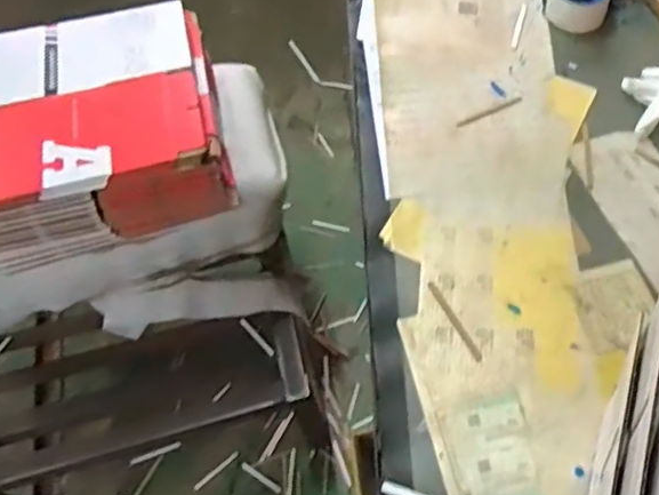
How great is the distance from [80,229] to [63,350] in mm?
488

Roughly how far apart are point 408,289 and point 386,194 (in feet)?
0.390

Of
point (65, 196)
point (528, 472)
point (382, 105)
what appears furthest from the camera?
point (65, 196)

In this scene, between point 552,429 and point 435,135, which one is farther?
point 435,135

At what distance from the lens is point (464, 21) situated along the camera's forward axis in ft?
2.943

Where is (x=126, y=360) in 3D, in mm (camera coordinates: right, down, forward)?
(-365, 211, 1400)

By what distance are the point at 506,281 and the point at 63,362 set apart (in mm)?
979

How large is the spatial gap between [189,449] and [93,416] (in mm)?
198

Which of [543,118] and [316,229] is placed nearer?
[543,118]

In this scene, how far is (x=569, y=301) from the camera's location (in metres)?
0.658

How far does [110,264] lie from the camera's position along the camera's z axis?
114.3 cm

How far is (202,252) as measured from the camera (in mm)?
1190

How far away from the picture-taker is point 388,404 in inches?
25.14

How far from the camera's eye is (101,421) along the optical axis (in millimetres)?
1394

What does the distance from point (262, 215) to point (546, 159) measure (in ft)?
1.798

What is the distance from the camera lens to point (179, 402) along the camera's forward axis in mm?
1438

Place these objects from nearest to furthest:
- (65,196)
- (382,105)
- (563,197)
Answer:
1. (563,197)
2. (382,105)
3. (65,196)

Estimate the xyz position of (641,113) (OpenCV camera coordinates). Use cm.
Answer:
(37.8, -16.2, 76.5)

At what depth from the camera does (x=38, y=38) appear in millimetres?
1192

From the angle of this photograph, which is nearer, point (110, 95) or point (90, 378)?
point (110, 95)

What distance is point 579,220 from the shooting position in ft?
2.336

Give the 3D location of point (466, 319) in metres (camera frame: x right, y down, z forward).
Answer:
(0.139, 0.072, 0.669)

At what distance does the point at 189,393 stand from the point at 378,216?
82.9 centimetres
